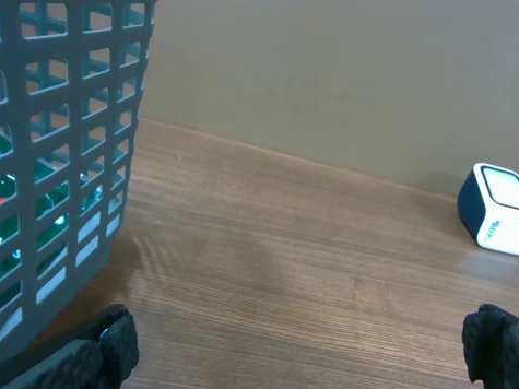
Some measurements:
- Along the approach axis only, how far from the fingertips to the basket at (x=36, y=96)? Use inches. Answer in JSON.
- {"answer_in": 3.7}
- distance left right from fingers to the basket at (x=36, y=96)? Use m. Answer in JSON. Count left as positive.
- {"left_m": 0.122}
